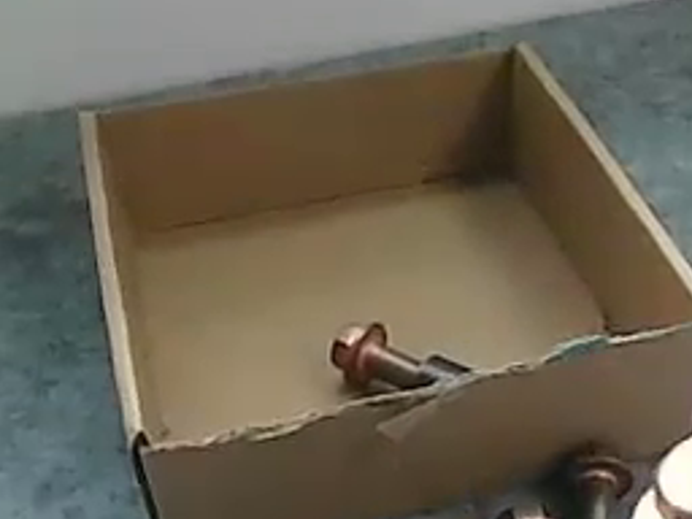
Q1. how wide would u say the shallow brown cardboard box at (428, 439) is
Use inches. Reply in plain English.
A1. The true width of the shallow brown cardboard box at (428, 439) is 6.0 in.

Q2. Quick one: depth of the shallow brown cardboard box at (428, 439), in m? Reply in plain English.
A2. The z-distance from the camera to the shallow brown cardboard box at (428, 439) is 0.315 m.

